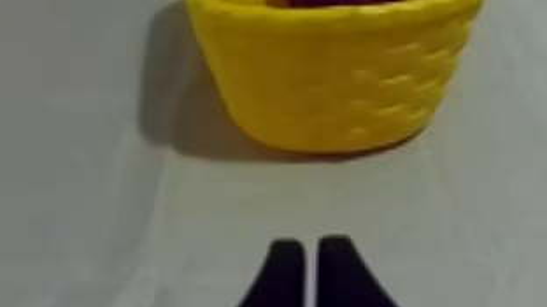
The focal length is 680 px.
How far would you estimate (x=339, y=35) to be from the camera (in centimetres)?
36.1

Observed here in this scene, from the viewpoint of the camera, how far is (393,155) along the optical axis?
424 millimetres

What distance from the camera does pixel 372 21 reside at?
0.358 metres

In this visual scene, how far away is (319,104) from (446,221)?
3.93 inches

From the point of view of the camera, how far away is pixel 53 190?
0.425 meters

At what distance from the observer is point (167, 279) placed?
36.0 cm

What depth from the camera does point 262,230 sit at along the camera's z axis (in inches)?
15.14

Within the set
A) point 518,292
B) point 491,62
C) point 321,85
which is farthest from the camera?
point 491,62

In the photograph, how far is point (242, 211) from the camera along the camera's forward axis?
39.8cm

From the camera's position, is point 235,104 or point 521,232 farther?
point 235,104

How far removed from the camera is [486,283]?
1.111ft

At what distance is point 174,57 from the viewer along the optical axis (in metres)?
0.539

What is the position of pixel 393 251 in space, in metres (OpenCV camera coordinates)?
(0.065, 0.054, 0.364)

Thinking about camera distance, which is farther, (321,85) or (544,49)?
(544,49)

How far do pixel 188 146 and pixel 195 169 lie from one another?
0.080ft

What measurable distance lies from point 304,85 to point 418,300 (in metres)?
0.136

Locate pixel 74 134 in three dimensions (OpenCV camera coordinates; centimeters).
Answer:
(-14.1, -1.2, 46.9)

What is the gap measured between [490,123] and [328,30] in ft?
0.490

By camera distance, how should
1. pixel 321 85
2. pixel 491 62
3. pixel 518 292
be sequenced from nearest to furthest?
pixel 518 292, pixel 321 85, pixel 491 62

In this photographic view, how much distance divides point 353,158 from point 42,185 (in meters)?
0.202

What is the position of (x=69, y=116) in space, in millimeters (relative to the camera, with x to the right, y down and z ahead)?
(-152, -26, 488)

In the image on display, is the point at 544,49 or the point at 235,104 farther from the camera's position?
the point at 544,49

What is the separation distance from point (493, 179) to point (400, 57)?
0.096m
